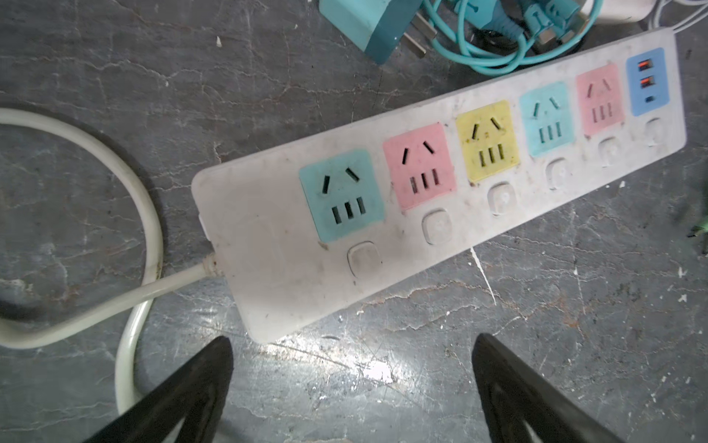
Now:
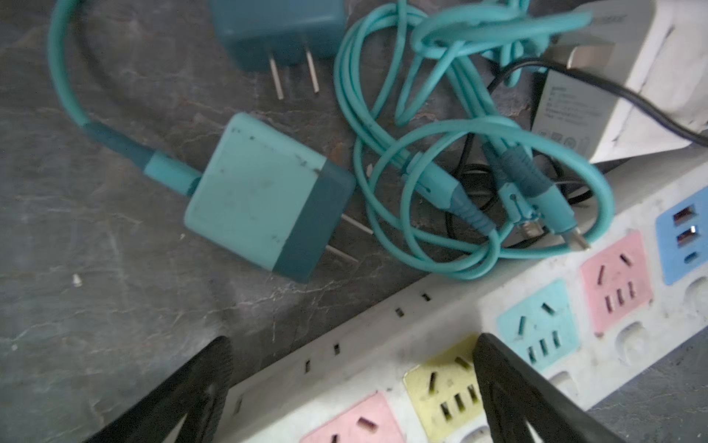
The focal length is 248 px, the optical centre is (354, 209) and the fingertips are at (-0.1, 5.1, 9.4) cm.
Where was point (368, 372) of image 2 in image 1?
[434, 106]
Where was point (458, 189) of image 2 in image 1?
[498, 4]
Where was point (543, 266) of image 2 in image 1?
[552, 68]
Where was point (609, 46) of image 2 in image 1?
out of view
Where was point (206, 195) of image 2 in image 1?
out of view
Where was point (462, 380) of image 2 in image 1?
[494, 137]
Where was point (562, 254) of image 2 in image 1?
[565, 62]
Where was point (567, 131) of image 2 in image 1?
out of view
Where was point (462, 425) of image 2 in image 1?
[492, 174]
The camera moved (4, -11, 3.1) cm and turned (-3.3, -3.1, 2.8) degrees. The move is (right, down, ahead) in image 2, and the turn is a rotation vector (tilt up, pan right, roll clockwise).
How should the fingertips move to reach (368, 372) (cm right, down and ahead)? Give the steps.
Same point in image 1: (434, 106)
Lens distortion: small
Without the rotation = (434, 106) rotated by (3.3, 3.1, -2.8) degrees = (446, 82)
Shift in y = 82 - 372 = -290 px
Pixels from centre = 82 - 209 = -127 px
Depth = (focal length · move down - pixels from centre · move ahead) / shift = (248 · (-11) - (-127) · 3.1) / (-290) = (-2728 - (-393.7)) / (-290) = -2334.3 / (-290) = 8.0 cm
Right of the camera ≈ 0.5 cm
Down from the camera ≈ 5.0 cm
From the fingertips = (right, down, depth) - fingertips = (0.5, 5.0, 8.0) - (-0.1, 5.1, 9.4) = (0.6, -0.1, -1.4) cm
Between the fingers? yes
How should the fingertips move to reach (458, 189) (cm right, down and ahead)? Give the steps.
Same point in image 1: (498, 4)
Lens distortion: small
Without the rotation = (498, 4) rotated by (3.3, 3.1, -2.8) degrees = (513, -37)
Shift in y = -37 - 189 = -226 px
Pixels from centre = -37 - 209 = -246 px
Depth = (focal length · move down - pixels from centre · move ahead) / shift = (248 · (-11) - (-246) · 3.1) / (-226) = (-2728 - (-762.6)) / (-226) = -1965.4 / (-226) = 8.7 cm
Right of the camera = (x - centre x) · depth / focal length = (458 - 354) · 8.7 / 248 = 3.6 cm
Down from the camera = (y - centre y) · depth / focal length = (189 - 209) · 8.7 / 248 = -0.7 cm
From the fingertips = (right, down, depth) - fingertips = (3.6, -0.7, 8.7) - (-0.1, 5.1, 9.4) = (3.7, -5.8, -0.7) cm
Between the fingers? no
